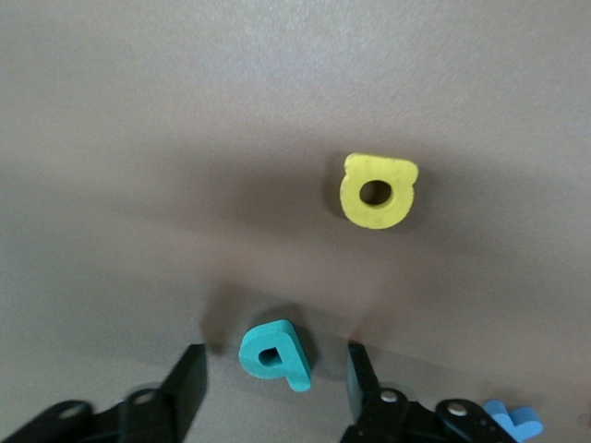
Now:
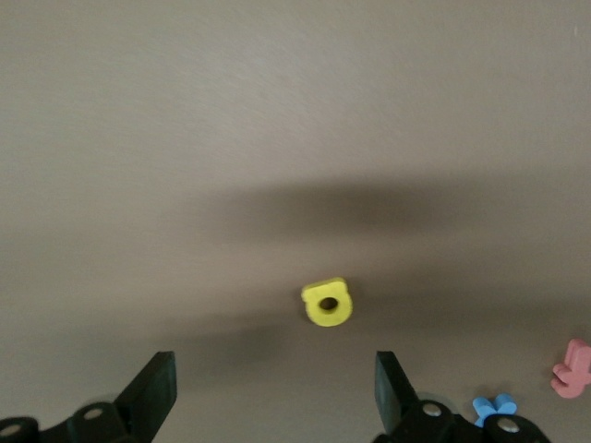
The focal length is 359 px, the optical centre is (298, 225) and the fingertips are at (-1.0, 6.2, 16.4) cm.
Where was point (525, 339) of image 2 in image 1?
out of view
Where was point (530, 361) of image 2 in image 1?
[585, 381]
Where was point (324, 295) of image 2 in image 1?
[378, 175]
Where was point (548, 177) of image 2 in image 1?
out of view
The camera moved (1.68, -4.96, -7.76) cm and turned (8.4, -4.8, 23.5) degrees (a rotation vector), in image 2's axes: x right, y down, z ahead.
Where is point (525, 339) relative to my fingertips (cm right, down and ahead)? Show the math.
Same point in image 1: out of view, so can't triangulate
Depth ~ 20.4 cm
Right of the camera ~ 13.1 cm
Down from the camera ~ 6.5 cm
From the fingertips = (right, down, depth) - fingertips = (13.1, 6.5, 20.4) - (-1.0, 6.2, 16.4) = (14.1, 0.3, 4.0) cm
Between the fingers? no
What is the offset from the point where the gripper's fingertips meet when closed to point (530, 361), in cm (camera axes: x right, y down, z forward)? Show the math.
Same point in image 1: (585, 381)
Lens distortion: small
With the camera's turn undone = (585, 381) rotated by (-8.4, 4.8, -23.5) degrees = (712, 306)
Disparity in x = 712 - 530 = 182 px
Pixels from centre = 712 - 298 = 414 px
Depth = (focal length * move right - pixels from centre * move ahead) / disparity = (359 * 1.68 - 414 * (-7.76)) / 182 = (603.12 - (-3212.64)) / 182 = 3815.76 / 182 = 21.0 cm
Right of the camera ~ 13.8 cm
Down from the camera ~ 8.0 cm
From the fingertips = (right, down, depth) - fingertips = (13.8, 8.0, 21.0) - (-1.0, 6.2, 16.4) = (14.8, 1.8, 4.6) cm
Between the fingers? no
